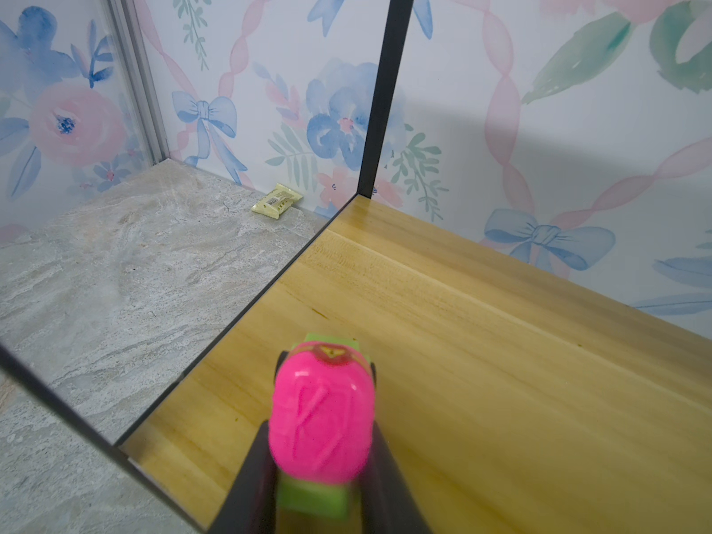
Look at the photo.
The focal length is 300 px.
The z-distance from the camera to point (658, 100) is 13 inches.
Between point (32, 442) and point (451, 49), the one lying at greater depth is point (451, 49).
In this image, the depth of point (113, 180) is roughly 20 inches.
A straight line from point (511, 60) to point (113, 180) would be 26 inches long.
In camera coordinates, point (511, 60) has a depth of 14 inches.
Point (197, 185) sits 20 inches from the camera.
